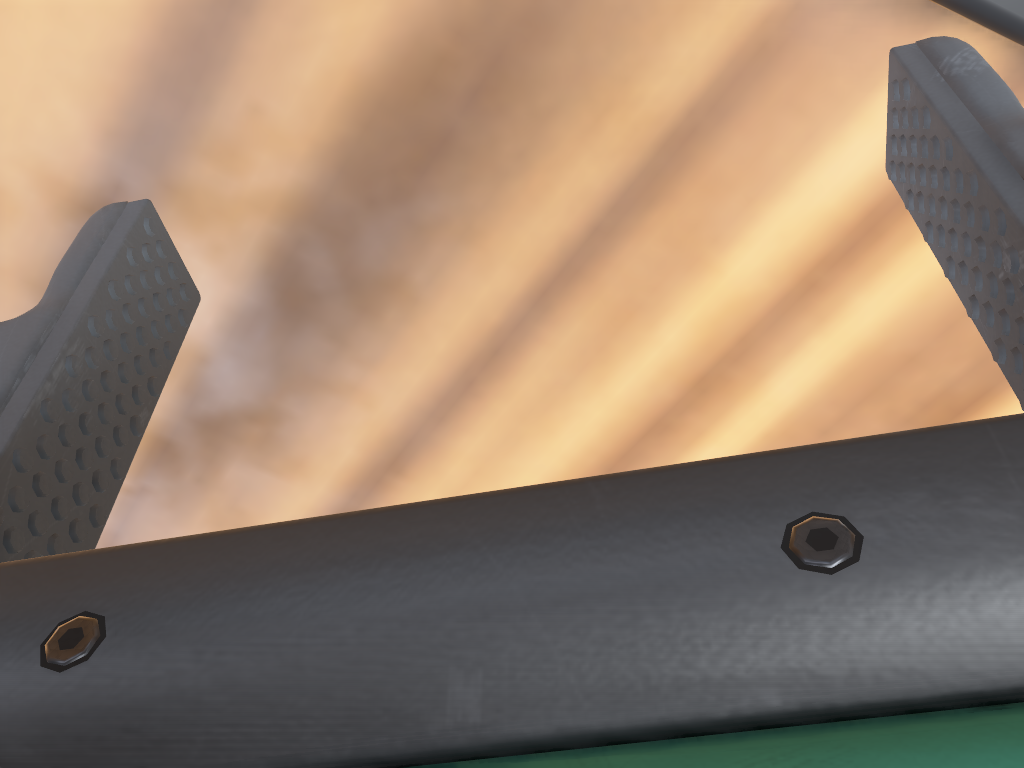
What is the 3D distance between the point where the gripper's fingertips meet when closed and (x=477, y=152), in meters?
0.061

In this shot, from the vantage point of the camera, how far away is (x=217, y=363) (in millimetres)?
246

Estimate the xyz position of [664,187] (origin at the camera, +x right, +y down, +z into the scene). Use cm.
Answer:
(3.3, -4.3, 21.2)

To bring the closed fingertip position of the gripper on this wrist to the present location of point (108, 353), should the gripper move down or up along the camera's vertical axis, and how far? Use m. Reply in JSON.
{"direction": "down", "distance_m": 0.027}

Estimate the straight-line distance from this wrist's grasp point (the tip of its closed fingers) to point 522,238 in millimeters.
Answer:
72

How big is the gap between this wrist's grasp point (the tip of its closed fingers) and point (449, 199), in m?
0.068

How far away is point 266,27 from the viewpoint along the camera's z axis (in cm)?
19.0

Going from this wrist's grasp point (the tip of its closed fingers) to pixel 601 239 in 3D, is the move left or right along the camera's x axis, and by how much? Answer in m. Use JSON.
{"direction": "right", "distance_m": 0.020}

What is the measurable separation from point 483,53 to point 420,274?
55 millimetres

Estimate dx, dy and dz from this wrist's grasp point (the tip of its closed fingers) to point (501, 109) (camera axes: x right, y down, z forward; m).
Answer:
(-0.002, -0.026, 0.051)

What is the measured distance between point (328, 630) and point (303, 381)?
19.3 centimetres

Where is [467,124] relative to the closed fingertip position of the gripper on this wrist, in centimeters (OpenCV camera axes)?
(-0.9, -2.3, 5.4)

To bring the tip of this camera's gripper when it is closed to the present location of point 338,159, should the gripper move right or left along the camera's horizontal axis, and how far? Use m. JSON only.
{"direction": "left", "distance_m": 0.037}

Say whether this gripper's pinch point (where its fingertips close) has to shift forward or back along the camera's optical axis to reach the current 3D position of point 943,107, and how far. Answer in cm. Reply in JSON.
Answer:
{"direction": "back", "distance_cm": 3.0}

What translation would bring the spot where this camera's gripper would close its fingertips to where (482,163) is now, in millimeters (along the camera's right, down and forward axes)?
(-6, -17, 59)

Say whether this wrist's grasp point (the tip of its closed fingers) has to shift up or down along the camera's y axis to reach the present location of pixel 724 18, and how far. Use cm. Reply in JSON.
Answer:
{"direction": "up", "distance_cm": 4.0}

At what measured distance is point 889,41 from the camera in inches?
7.52

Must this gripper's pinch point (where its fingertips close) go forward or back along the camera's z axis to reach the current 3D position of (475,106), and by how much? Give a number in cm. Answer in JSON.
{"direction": "forward", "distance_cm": 5.1}

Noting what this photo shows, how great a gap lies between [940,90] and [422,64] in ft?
0.346

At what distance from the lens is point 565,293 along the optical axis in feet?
0.758
